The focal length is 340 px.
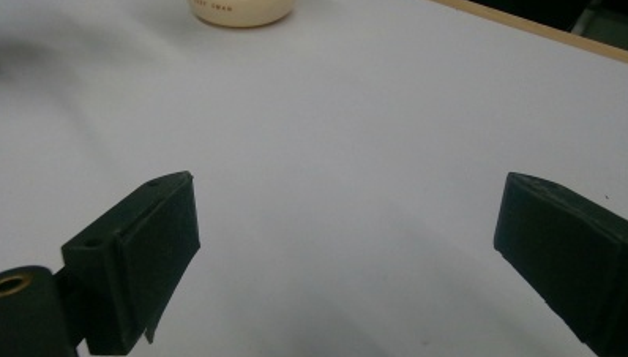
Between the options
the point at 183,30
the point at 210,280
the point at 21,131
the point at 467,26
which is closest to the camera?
the point at 210,280

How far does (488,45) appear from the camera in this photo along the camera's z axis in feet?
1.02

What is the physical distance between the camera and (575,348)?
132mm

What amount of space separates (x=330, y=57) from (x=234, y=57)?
7.7 centimetres

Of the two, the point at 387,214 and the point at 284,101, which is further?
the point at 284,101

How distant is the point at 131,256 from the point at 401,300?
0.11m

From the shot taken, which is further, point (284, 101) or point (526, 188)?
point (284, 101)

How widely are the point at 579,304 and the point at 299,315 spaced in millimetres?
95

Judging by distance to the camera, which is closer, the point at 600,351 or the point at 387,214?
the point at 600,351

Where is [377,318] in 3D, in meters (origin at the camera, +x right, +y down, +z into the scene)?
(0.026, 0.056, 0.137)

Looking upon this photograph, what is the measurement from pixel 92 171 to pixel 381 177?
6.16 inches

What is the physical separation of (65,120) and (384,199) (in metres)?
0.20

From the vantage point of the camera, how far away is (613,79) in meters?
0.28

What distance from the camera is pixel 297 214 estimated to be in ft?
0.56

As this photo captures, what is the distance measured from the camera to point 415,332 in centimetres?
13.4

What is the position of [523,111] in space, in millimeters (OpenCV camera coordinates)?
(149, -48, 240)

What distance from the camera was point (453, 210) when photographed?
0.578 feet

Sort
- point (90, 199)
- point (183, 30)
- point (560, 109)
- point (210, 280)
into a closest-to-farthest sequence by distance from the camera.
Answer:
point (210, 280)
point (90, 199)
point (560, 109)
point (183, 30)

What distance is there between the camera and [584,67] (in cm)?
29.0

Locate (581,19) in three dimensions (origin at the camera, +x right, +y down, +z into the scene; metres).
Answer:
(0.996, -0.591, 1.256)

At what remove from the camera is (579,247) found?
7.1cm

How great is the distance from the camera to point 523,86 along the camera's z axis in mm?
264

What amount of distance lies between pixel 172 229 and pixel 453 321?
4.52 inches
